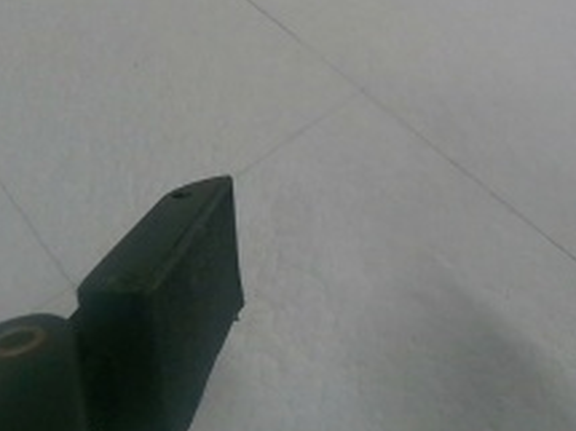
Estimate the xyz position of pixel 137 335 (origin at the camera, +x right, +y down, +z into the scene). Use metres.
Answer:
(-0.017, 0.014, 0.070)

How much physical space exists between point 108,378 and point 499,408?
0.086 m

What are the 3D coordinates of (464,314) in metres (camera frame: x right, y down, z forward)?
(0.042, 0.023, 0.133)

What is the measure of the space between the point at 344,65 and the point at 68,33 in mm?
90

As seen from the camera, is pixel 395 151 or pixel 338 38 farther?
pixel 338 38

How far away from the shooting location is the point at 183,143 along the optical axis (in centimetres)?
16.8

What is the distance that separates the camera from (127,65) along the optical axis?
185 millimetres

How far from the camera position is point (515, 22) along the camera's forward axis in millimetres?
181

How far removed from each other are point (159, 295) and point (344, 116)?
10.8 cm

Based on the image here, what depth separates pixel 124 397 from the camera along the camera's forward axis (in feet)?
0.240

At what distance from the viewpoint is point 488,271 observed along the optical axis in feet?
0.453

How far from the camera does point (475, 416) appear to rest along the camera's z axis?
0.400 ft

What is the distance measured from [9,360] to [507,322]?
0.103 meters

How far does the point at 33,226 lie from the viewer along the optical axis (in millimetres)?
159

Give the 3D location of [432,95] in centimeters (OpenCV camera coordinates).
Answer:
(4.4, -3.6, 16.9)

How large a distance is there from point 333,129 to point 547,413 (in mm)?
91

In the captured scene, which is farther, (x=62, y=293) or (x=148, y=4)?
(x=148, y=4)

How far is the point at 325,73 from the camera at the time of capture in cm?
17.6

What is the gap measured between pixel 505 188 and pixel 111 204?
104 mm

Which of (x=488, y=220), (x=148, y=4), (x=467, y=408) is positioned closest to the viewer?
(x=467, y=408)

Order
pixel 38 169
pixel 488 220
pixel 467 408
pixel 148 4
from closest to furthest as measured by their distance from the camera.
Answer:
1. pixel 467 408
2. pixel 488 220
3. pixel 38 169
4. pixel 148 4

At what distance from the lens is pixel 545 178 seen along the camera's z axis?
0.150 m
